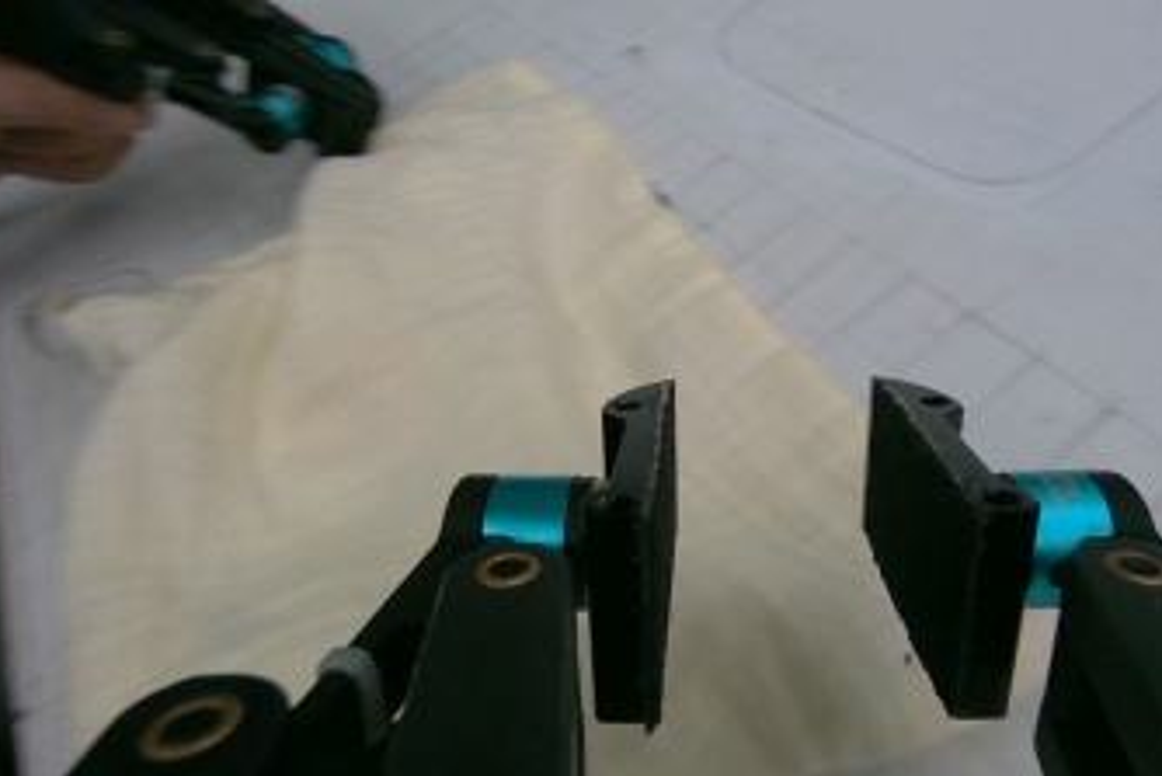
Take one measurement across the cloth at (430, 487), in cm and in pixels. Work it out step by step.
Real size ~ 20.8 cm
Opposite edges: (67, 591), (820, 376)
Size in the image = sqrt((820 - 67)**2 + (591 - 376)**2) = 783 px
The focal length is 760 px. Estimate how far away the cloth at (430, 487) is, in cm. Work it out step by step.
Distance = focal length * real size / size in the image = 760 * 20.8 / 783 = 20.2 cm
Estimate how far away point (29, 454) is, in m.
0.238
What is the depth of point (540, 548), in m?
0.074
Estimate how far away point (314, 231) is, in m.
0.253
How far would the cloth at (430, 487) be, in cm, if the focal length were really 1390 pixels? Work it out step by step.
Distance = focal length * real size / size in the image = 1390 * 20.8 / 783 = 36.9 cm
